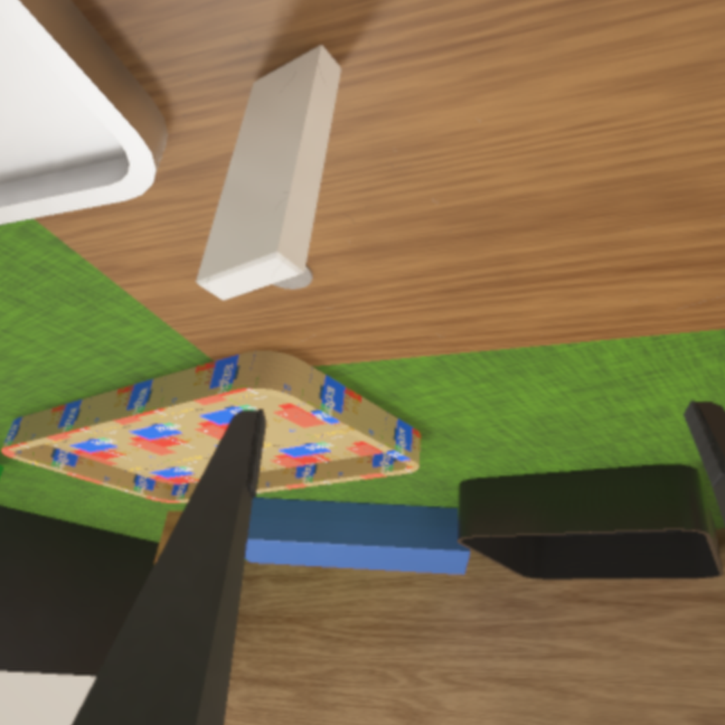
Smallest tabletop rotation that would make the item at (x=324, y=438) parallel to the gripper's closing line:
35 deg
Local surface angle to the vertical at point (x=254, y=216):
0 deg
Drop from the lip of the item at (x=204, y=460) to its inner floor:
1.5 cm
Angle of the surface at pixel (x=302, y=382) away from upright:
0 deg
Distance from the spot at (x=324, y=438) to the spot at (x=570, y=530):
19.5 cm
